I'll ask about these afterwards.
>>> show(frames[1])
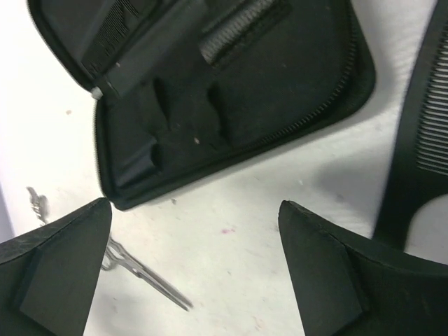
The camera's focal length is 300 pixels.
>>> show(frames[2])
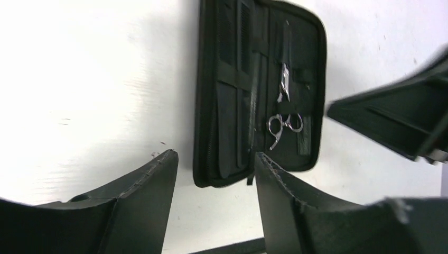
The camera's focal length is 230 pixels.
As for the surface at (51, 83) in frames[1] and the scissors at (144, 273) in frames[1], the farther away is the surface at (51, 83) in frames[1].
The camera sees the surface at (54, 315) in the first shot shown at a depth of 3.4 inches.
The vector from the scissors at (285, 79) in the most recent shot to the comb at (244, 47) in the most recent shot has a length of 3.0 inches.
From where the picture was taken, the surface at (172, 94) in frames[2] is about 9.3 inches away.
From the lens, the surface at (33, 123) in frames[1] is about 16.1 inches away.
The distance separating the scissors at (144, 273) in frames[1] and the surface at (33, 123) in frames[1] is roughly 10.9 inches.
